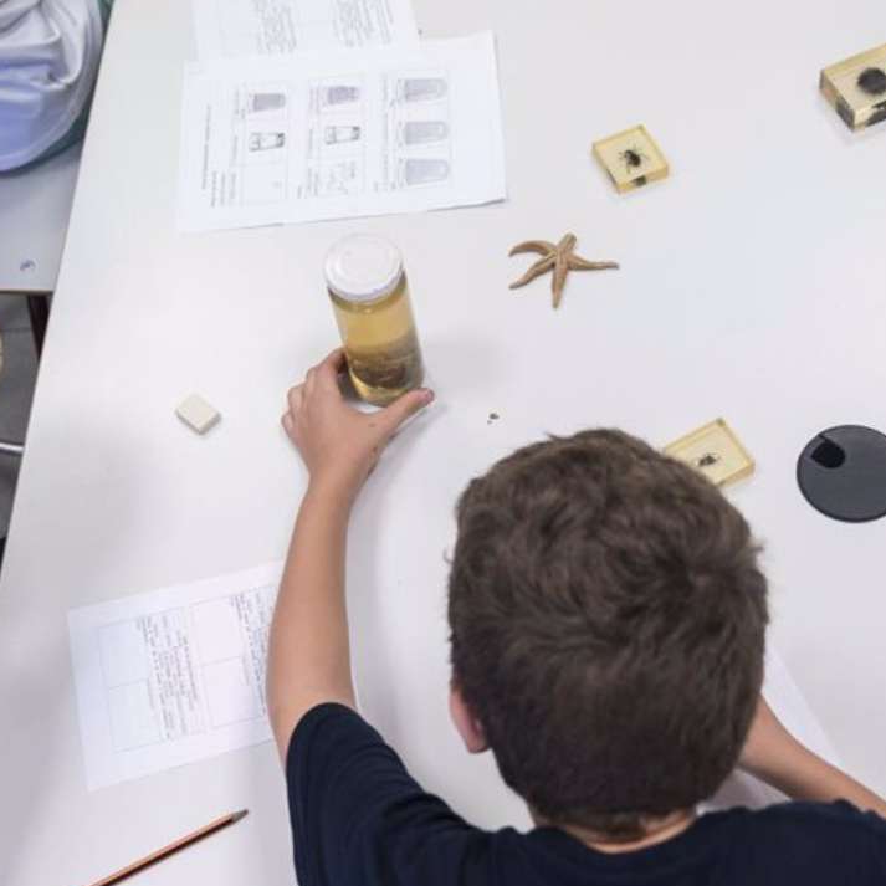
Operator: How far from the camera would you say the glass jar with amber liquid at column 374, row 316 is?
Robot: roughly 1106 millimetres
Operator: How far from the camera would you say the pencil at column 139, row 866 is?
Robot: roughly 1043 millimetres
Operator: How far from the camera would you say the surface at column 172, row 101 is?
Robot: roughly 1381 millimetres
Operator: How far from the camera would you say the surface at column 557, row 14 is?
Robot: roughly 1400 millimetres
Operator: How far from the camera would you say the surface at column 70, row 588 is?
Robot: roughly 1151 millimetres
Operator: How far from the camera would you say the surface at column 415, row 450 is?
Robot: roughly 1188 millimetres
